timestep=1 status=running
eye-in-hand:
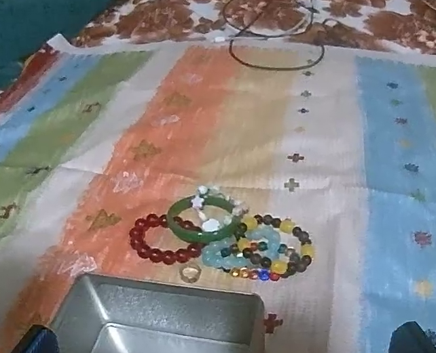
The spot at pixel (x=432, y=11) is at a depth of 83.4 cm.
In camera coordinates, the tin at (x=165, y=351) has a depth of 30.5 cm.
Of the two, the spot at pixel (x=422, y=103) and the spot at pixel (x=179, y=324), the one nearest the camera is the spot at pixel (x=179, y=324).
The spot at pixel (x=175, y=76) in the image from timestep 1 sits 69.6 cm from the camera.
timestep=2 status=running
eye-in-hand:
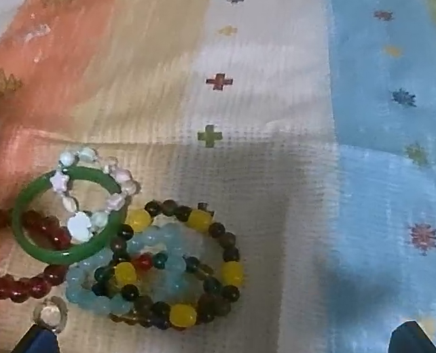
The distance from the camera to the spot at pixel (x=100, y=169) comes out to 27.4 cm.
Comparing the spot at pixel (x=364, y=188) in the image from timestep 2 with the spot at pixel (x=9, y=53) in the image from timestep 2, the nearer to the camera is the spot at pixel (x=364, y=188) in the image from timestep 2.
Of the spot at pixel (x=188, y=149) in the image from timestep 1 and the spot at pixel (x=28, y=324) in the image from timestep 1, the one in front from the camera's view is the spot at pixel (x=28, y=324) in the image from timestep 1.
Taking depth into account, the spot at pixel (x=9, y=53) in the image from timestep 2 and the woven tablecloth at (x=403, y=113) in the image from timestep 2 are 34.4 cm apart.
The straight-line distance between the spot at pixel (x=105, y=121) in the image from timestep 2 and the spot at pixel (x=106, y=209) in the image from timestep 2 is 7.5 cm.
